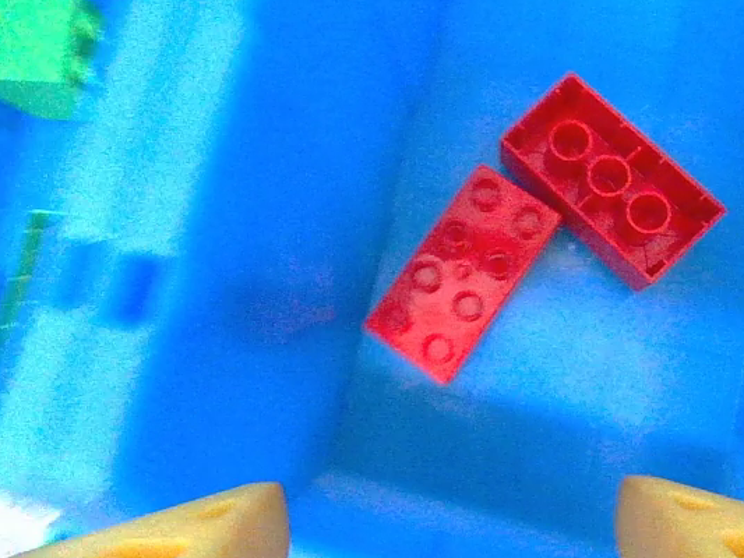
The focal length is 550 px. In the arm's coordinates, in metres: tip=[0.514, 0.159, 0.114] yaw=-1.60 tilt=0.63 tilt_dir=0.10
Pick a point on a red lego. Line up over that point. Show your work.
Red lego: at (623, 195)
Going straight down, the gripper lands at: (477, 455)
Offset right in the picture ≈ 0.050 m
Offset up in the picture ≈ 0.080 m
Picture right, in the arm's axes = (cos(yaw), sin(yaw)) = (cos(-1.60), sin(-1.60)) = (-0.029, -1.000)
Picture up, in the arm's axes = (-sin(yaw), cos(yaw)) = (1.000, -0.029)
Move = offset right * picture right + offset up * picture up = 0.050 * (-0.029, -1.000) + 0.080 * (1.000, -0.029) = (0.079, -0.052) m
New position = tip + move = (0.514, 0.159) + (0.079, -0.052) = (0.593, 0.107) m
Length of the move = sqrt(0.079^2 + (-0.052)^2) = 0.095 m
Already lined up (within 0.02 m)? 0.095 >= 0.02, so no
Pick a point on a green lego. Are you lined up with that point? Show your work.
Green lego: at (49, 28)
Going straight down, the gripper lands at: (477, 455)
Offset right in the picture ≈ -0.134 m
Offset up in the picture ≈ 0.142 m
Picture right, in the arm's axes = (cos(yaw), sin(yaw)) = (cos(-1.60), sin(-1.60)) = (-0.029, -1.000)
Picture up, in the arm's axes = (-sin(yaw), cos(yaw)) = (1.000, -0.029)
Move = offset right * picture right + offset up * picture up = -0.134 * (-0.029, -1.000) + 0.142 * (1.000, -0.029) = (0.146, 0.130) m
New position = tip + move = (0.514, 0.159) + (0.146, 0.130) = (0.660, 0.289) m
Length of the move = sqrt(0.146^2 + 0.130^2) = 0.195 m
Lined up (within 0.02 m)? 0.195 >= 0.02, so no
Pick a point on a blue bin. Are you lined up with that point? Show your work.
Blue bin: at (288, 119)
Going straight down, the gripper lands at: (477, 455)
Offset right in the picture ≈ -0.030 m
Offset up in the picture ≈ 0.073 m
Picture right, in the arm's axes = (cos(yaw), sin(yaw)) = (cos(-1.60), sin(-1.60)) = (-0.029, -1.000)
Picture up, in the arm's axes = (-sin(yaw), cos(yaw)) = (1.000, -0.029)
Move = offset right * picture right + offset up * picture up = -0.030 * (-0.029, -1.000) + 0.073 * (1.000, -0.029) = (0.074, 0.028) m
New position = tip + move = (0.514, 0.159) + (0.074, 0.028) = (0.588, 0.187) m
Length of the move = sqrt(0.074^2 + 0.028^2) = 0.079 m
Lined up (within 0.02 m)? 0.079 >= 0.02, so no
